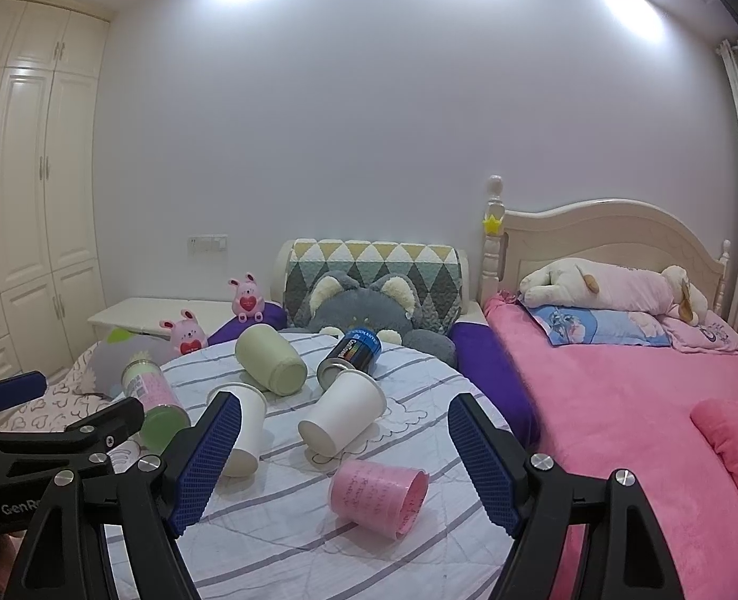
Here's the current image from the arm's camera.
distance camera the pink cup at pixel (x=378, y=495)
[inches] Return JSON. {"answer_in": 8.7}
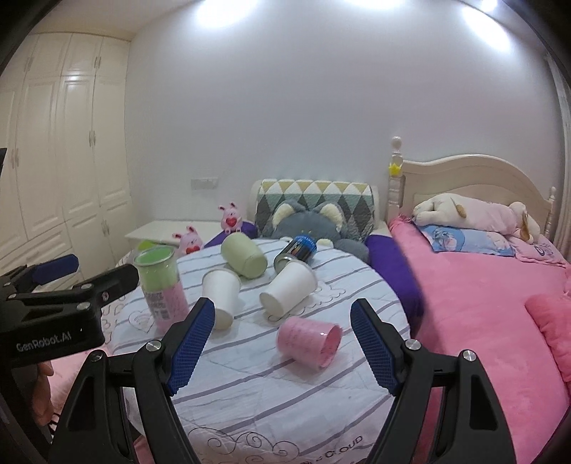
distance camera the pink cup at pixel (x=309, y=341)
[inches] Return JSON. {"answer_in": 9.6}
